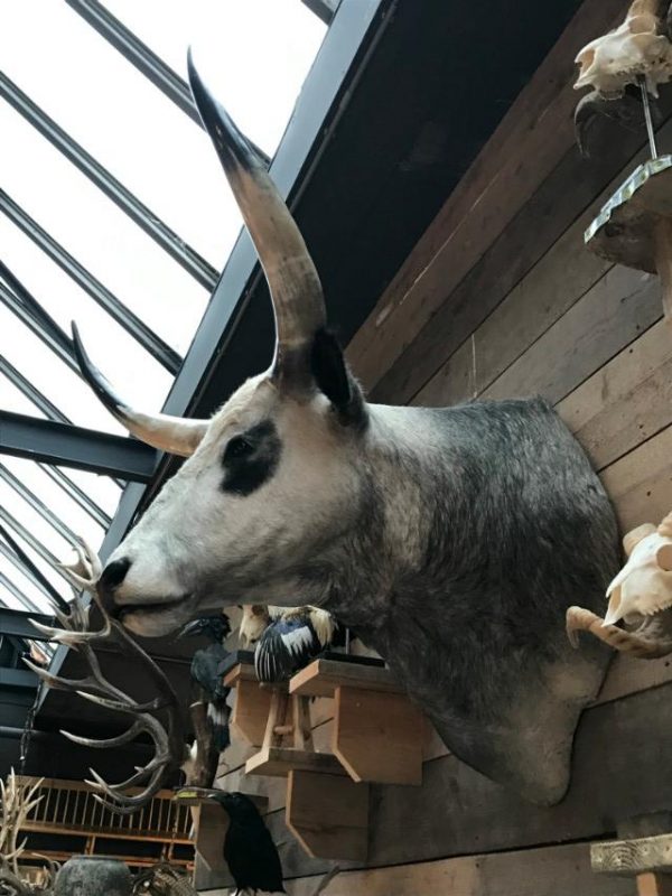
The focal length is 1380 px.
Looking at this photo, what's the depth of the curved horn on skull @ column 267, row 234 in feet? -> 7.6
